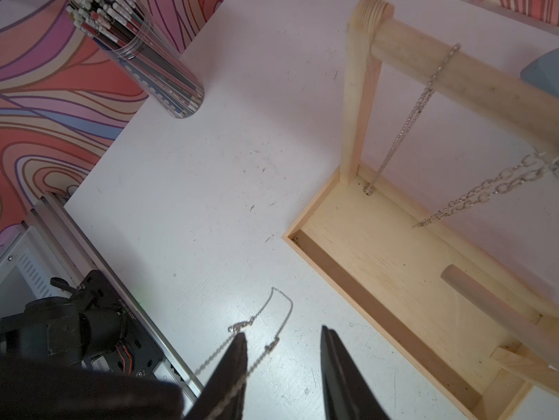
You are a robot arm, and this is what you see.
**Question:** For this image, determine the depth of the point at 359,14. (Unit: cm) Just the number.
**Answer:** 12.7

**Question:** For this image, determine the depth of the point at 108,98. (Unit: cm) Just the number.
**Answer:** 48.8

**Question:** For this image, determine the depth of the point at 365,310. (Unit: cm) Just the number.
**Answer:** 29.9

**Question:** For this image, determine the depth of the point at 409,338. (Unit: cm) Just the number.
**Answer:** 30.2

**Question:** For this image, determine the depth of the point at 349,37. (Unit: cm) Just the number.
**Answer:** 13.6

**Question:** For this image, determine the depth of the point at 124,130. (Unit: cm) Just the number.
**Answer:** 49.4

